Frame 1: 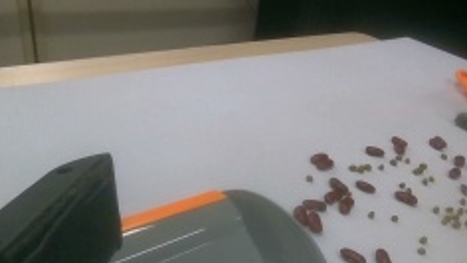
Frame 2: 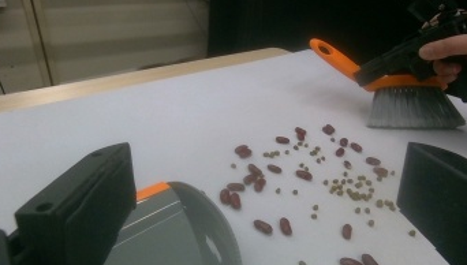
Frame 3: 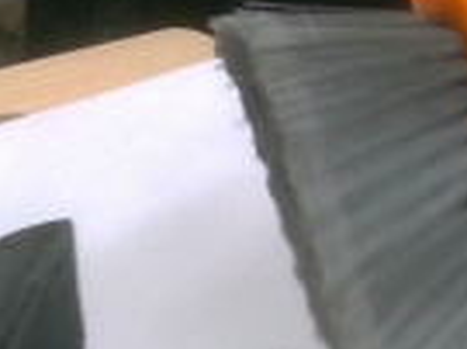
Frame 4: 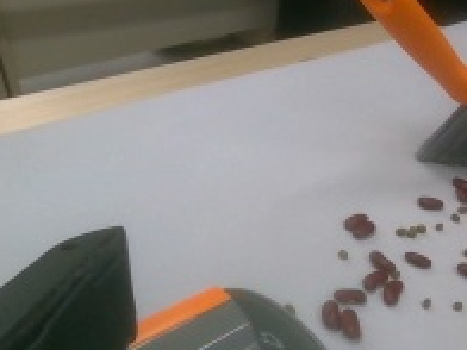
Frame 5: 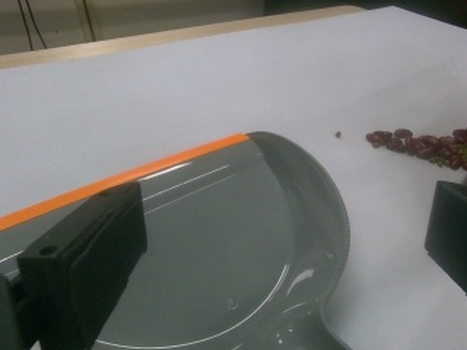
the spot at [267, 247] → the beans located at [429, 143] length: 18 centimeters
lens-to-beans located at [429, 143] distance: 26 centimeters
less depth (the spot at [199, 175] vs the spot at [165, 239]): the spot at [165, 239]
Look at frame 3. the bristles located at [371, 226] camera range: 18 centimeters
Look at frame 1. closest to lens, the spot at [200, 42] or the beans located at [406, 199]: the beans located at [406, 199]
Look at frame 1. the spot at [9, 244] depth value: 6 centimeters
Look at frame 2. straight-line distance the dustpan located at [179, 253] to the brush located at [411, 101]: 37 centimeters
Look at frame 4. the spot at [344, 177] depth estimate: 34 centimeters
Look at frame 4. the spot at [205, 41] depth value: 178 centimeters
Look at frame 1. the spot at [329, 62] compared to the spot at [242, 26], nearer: the spot at [329, 62]
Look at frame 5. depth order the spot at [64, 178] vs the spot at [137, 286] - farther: the spot at [64, 178]
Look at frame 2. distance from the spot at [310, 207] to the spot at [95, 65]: 148 centimeters
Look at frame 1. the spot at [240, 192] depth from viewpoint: 26 centimeters
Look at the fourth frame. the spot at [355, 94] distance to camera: 45 centimeters
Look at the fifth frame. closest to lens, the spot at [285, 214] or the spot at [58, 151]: the spot at [285, 214]
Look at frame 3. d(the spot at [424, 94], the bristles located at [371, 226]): 4 centimeters
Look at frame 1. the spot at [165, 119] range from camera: 37 centimeters
